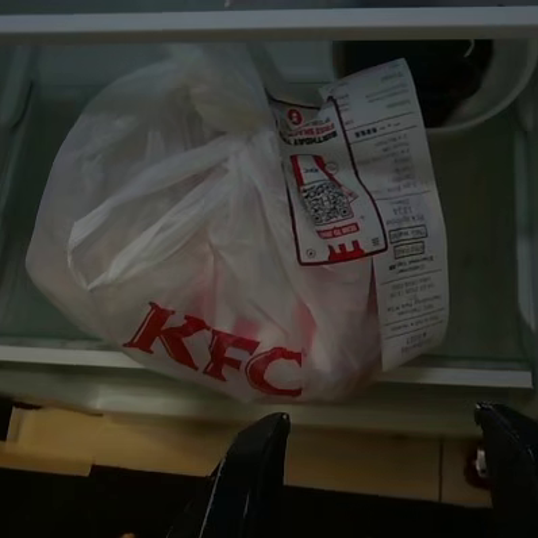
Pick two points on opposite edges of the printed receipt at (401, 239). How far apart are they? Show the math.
True span ≈ 17.9 cm
Edges: (363, 71), (426, 350)
Apparent span = √((426 - 363)² + (350 - 71)²) = 286 px
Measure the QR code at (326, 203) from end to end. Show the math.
True span ≈ 2.4 cm
Edges: (321, 183), (331, 222)
Apparent span = √((331 - 321)² + (222 - 183)²) = 40 px
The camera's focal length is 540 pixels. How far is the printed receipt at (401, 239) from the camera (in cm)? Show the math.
Distance from the camera = focal length × true span / apparent span = 540 × 17.9 / 286 = 33.8 cm
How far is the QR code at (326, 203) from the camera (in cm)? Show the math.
Distance from the camera = focal length × true span / apparent span = 540 × 2.4 / 40 = 32.4 cm
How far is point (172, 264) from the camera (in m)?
0.310
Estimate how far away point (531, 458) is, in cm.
8.5
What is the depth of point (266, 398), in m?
0.338
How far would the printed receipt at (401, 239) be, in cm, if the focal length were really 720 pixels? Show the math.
Distance from the camera = focal length × true span / apparent span = 720 × 17.9 / 286 = 45.1 cm
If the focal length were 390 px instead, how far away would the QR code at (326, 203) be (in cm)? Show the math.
Distance from the camera = focal length × true span / apparent span = 390 × 2.4 / 40 = 23.4 cm
